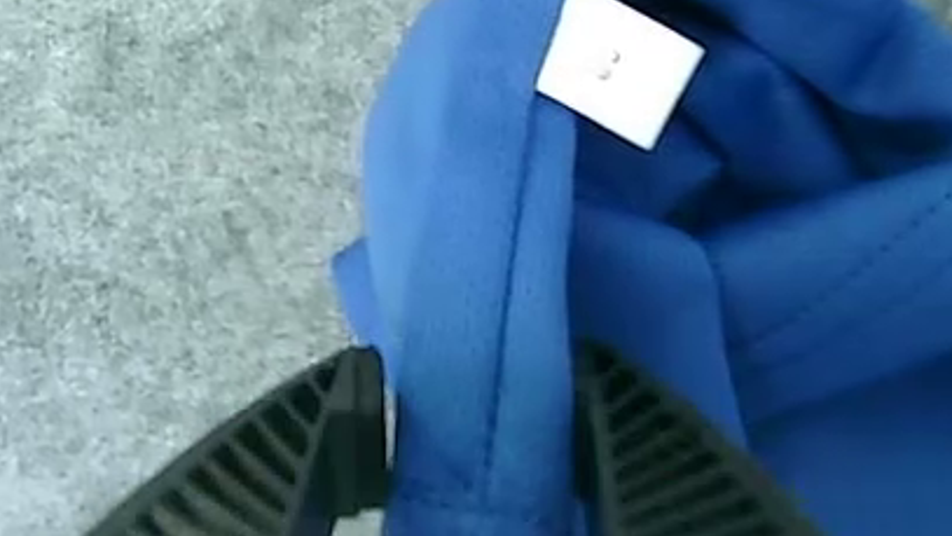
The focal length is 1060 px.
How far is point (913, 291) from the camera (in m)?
0.144
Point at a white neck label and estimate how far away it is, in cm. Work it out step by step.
Position in the image: (616, 64)
Opposite edges: (555, 33), (676, 100)
Apparent span = sqrt((676 - 555)**2 + (100 - 33)**2) = 138 px
True span ~ 1.6 cm
Distance from the camera = focal length * true span / apparent span = 1060 * 1.6 / 138 = 12.3 cm
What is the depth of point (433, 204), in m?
0.128
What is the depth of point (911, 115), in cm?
15.1
